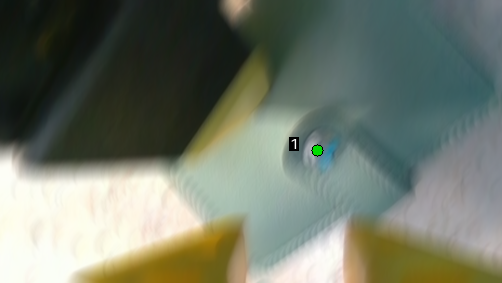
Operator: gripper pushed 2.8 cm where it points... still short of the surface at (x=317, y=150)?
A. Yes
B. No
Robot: A. Yes
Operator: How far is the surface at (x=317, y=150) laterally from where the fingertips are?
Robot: right: 0.7 cm
